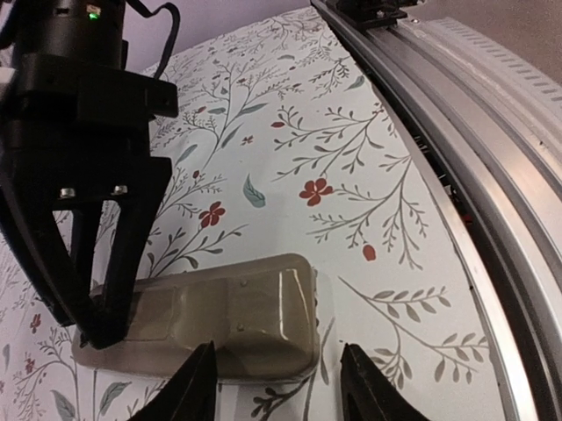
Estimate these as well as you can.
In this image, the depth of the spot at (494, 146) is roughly 138 mm.
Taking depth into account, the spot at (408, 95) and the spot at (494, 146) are 80 mm apart.
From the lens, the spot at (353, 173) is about 161 mm away.
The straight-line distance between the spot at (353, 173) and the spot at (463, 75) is 135 mm.
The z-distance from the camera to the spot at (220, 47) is 436 mm.
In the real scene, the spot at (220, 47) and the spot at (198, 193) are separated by 350 mm, point to point.
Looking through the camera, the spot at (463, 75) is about 188 mm away.
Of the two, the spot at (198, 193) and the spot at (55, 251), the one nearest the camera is the spot at (55, 251).
